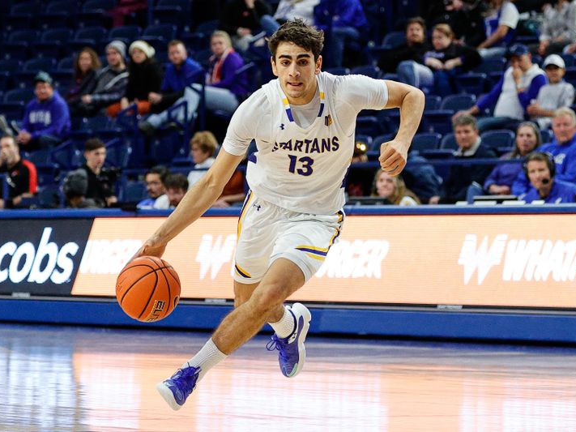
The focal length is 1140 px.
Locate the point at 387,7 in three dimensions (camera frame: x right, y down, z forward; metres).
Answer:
(1.58, -3.29, 18.11)

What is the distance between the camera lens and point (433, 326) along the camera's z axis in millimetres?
10857

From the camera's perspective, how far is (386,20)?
1819 cm

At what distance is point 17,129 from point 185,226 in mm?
12639

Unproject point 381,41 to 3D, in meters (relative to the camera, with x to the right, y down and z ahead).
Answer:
(1.49, -2.76, 18.17)

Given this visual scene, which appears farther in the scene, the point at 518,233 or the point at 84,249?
the point at 84,249

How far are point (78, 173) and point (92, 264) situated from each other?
1492 millimetres

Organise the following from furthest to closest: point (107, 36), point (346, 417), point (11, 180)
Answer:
point (107, 36) > point (11, 180) > point (346, 417)

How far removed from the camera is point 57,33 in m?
21.7

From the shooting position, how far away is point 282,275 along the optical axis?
6.04m

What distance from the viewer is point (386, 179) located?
1188 cm

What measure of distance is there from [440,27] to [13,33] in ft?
33.4

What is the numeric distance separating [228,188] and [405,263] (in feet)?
9.85

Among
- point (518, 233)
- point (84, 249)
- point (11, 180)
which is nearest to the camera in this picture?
point (518, 233)

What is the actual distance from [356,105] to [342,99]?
0.09 meters

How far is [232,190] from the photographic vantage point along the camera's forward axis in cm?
1327

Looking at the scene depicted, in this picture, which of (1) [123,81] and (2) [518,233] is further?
(1) [123,81]

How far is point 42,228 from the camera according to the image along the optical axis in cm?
1330

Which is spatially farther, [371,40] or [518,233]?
[371,40]

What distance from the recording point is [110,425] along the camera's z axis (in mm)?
5176

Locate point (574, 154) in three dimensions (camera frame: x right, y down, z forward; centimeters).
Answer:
(296, -63, 1182)

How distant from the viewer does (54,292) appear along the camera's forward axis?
13.0m

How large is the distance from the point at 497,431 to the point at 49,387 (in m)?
2.93
